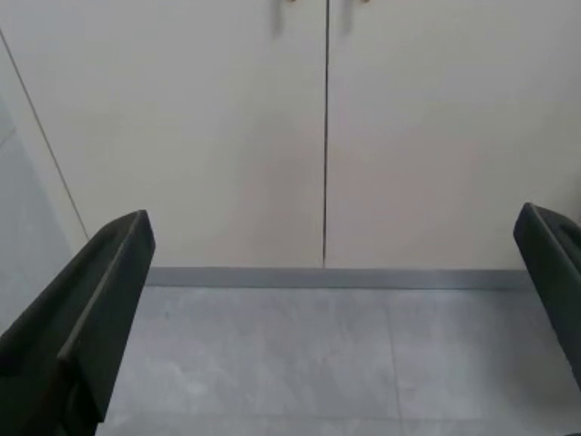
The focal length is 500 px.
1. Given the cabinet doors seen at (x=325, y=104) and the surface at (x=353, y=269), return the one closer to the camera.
the cabinet doors seen at (x=325, y=104)
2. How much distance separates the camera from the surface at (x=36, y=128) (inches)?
28.4in
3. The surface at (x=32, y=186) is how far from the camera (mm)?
760mm
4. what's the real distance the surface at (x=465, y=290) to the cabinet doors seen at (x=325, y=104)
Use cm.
54.4cm
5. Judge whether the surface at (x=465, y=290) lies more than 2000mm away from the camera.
no
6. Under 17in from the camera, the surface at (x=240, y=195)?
no
